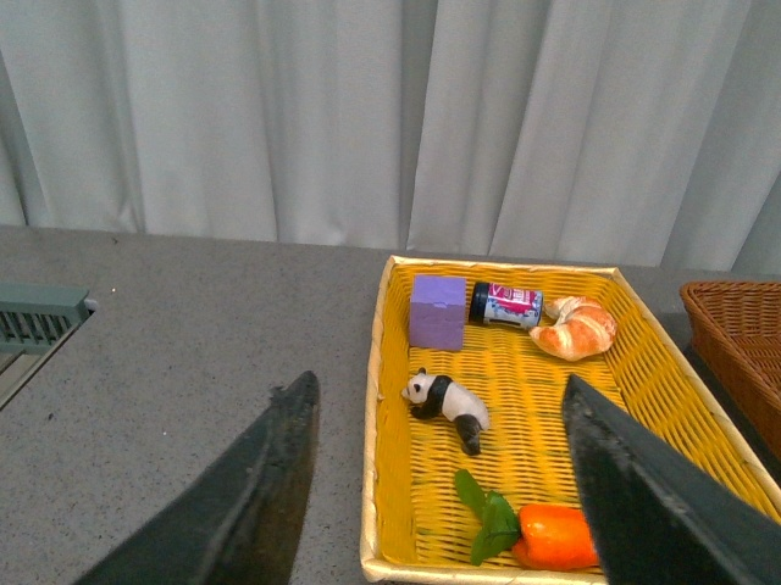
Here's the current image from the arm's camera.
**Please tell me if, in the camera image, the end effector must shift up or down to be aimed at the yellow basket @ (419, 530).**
Down.

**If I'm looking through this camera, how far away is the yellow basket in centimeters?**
35.8 cm.

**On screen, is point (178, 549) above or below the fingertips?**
Below.

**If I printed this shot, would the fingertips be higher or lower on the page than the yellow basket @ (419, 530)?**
Higher.

